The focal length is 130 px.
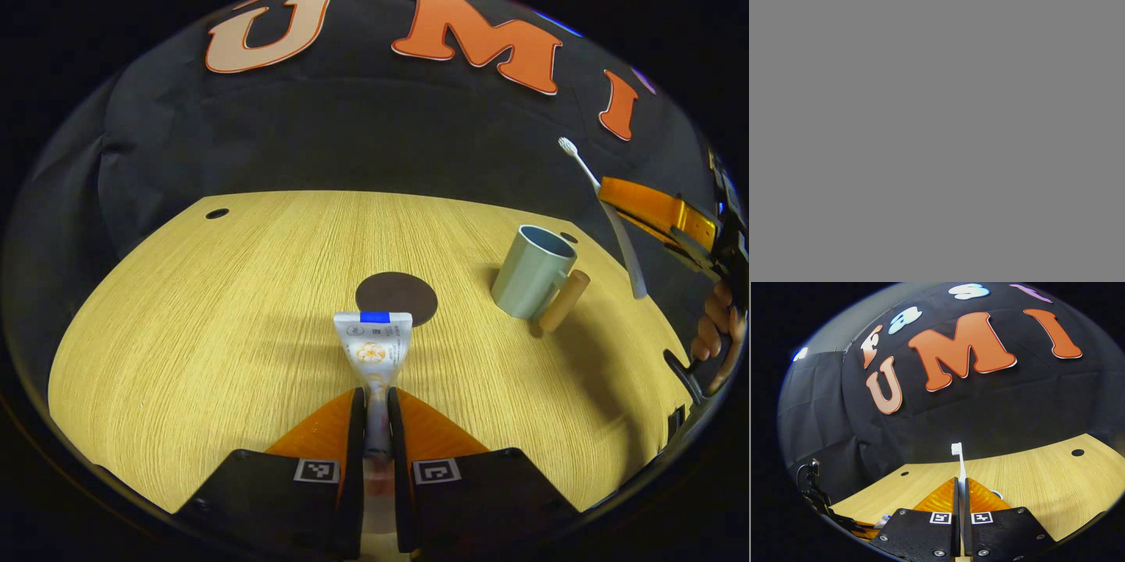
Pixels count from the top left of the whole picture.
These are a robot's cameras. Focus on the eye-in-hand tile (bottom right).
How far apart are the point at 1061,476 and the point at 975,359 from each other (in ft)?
1.669

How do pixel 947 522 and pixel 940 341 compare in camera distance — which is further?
pixel 940 341

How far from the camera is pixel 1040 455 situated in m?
0.333

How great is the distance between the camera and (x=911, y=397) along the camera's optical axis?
0.587 m

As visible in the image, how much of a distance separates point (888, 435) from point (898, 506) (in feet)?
1.621

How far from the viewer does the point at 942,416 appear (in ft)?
1.788

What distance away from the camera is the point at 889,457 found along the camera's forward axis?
0.722 meters

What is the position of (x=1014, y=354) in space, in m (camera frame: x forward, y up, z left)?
(0.337, 0.281, -0.252)

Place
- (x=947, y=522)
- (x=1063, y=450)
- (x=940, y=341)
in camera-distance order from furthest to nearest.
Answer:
(x=940, y=341), (x=1063, y=450), (x=947, y=522)

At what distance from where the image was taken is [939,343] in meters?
0.436

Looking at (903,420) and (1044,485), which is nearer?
(1044,485)

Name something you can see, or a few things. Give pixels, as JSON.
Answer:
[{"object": "toothbrush", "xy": [960, 465]}]

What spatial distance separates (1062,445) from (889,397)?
2.777 feet

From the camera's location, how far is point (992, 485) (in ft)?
1.015

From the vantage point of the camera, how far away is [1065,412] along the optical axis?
305 mm

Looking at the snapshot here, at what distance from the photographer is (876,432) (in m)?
0.717

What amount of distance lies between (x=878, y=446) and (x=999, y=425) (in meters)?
0.680

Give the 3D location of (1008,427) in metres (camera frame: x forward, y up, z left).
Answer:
(0.438, -0.019, -0.267)
